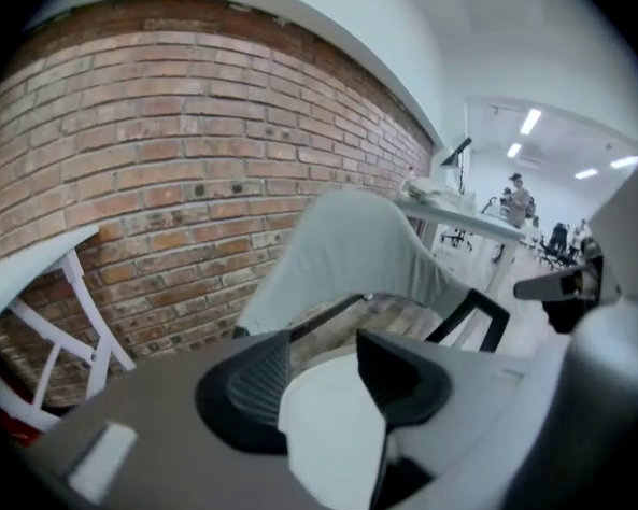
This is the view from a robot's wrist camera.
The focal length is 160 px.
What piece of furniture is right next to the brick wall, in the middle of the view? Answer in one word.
Chair
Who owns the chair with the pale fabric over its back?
Can't tell from the photo.
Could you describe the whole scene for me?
A gripper with black, ridged fingers holds something white above a dark grey surface. Behind it are a chair with a pale, fabric-like back and a brick wall, with part of a white frame on the left. On the right, the view opens into a bright white room with ceiling lights, desks, chairs and a few people in the distance.
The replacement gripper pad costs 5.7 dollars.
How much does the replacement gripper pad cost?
The replacement gripper pad costs 5.7 dollars.
Give me the direct distance from the backrest at 350,253 to the spot at pixel 196,227. (Unit: mm)
~439 millimeters
Is the camera more than 900 millimeters away from the backrest at 350,253?
No
